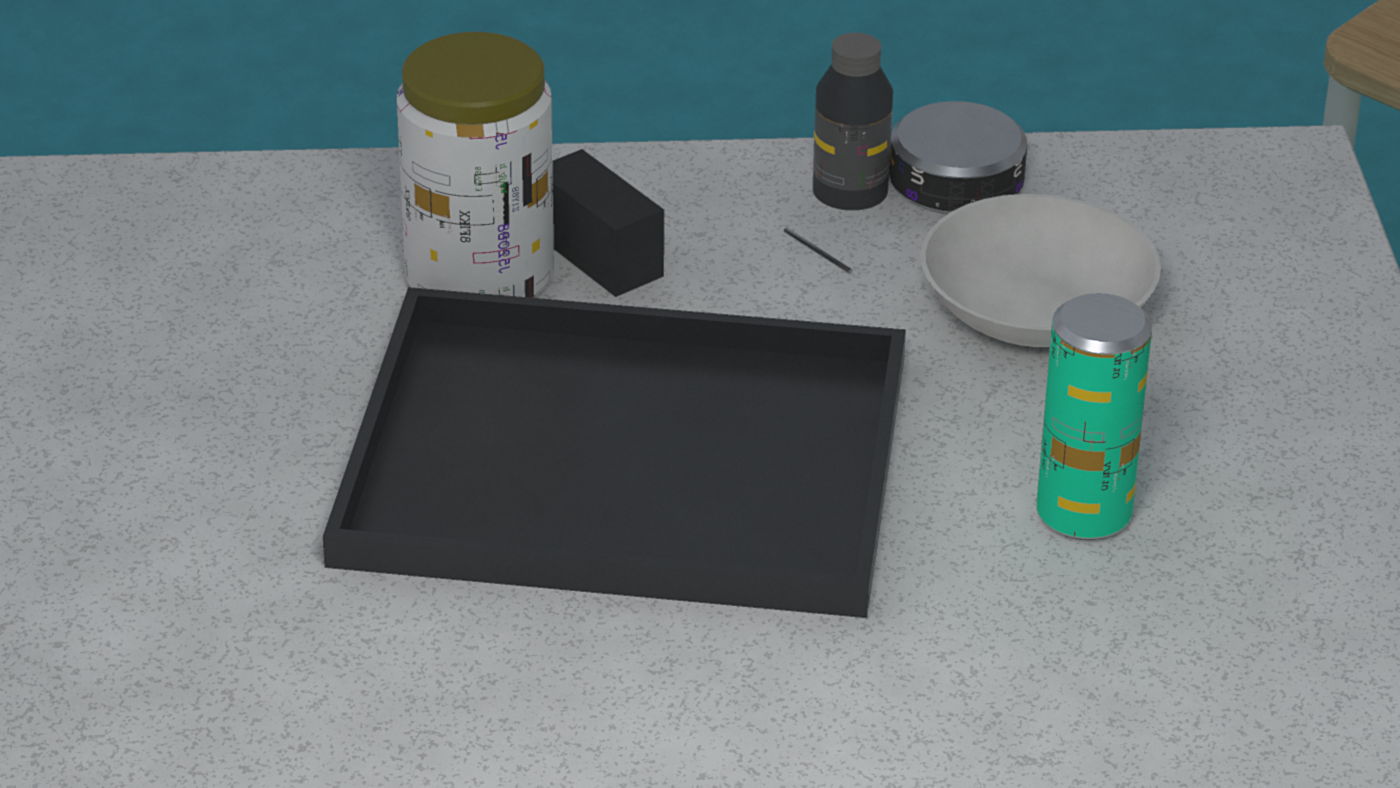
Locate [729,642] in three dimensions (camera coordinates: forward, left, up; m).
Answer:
(1.883, -0.016, -0.131)

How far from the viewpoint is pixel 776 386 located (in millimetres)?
2060

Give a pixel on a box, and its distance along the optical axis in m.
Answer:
(606, 224), 2.111 m

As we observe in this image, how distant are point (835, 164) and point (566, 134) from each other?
1504 mm

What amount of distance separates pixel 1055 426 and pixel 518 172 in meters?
0.361

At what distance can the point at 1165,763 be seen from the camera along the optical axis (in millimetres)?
1811

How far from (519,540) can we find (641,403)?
14.1 centimetres

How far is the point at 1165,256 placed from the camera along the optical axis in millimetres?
2177

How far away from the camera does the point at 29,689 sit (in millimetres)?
1847

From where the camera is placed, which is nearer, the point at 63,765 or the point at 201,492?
the point at 63,765

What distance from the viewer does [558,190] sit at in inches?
84.35

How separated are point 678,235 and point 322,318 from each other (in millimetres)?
230

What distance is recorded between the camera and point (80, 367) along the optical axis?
2073 mm

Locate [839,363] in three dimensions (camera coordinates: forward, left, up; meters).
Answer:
(2.079, -0.081, 0.018)

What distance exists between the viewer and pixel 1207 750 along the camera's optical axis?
1820mm

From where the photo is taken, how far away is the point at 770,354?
2085 millimetres

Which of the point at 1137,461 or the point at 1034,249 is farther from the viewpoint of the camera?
the point at 1034,249

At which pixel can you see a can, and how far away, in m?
[1093, 415], 1.899 m

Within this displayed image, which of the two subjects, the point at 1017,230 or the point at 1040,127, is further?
the point at 1040,127
